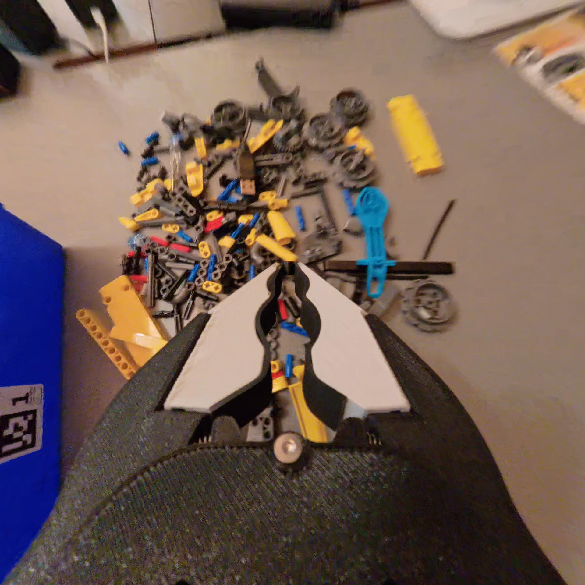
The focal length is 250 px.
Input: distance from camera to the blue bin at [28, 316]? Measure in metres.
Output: Around 0.166 metres
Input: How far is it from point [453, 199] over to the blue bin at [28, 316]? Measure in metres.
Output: Around 0.339 metres
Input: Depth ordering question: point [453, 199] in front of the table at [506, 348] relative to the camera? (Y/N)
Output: N
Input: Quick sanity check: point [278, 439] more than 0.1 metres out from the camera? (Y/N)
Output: N
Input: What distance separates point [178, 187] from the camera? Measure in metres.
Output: Around 0.212 metres
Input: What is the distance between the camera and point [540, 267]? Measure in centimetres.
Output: Around 19.8 centimetres
